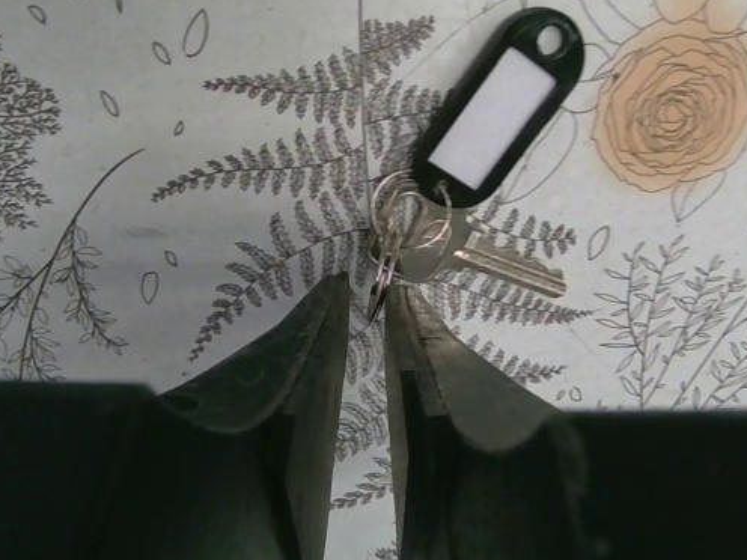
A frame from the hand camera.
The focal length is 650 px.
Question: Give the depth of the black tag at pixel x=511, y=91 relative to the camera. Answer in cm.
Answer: Around 14.1 cm

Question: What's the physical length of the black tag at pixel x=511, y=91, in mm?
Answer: Around 49 mm

